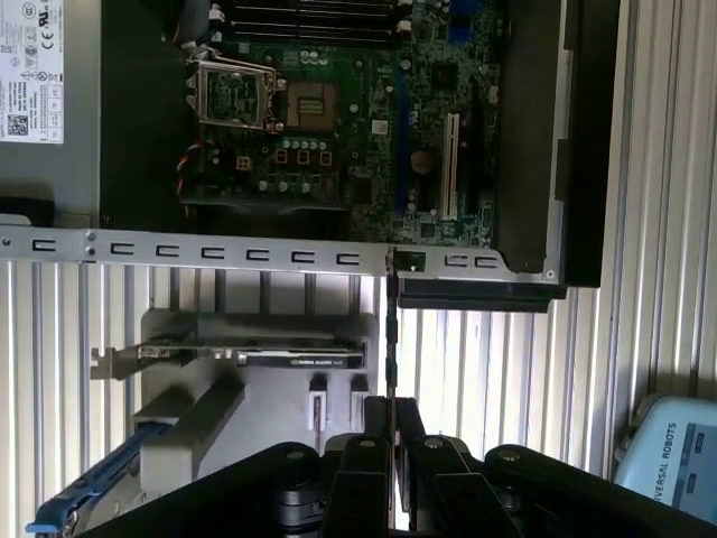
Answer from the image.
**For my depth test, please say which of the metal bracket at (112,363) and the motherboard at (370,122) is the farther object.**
motherboard

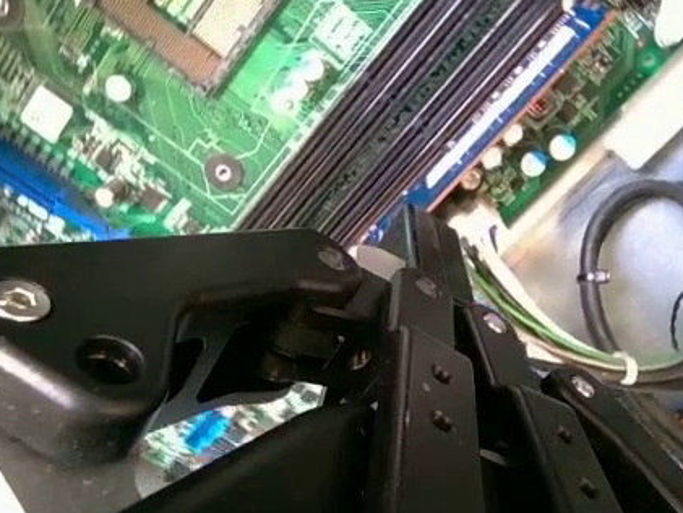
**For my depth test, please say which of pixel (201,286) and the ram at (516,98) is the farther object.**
ram at (516,98)

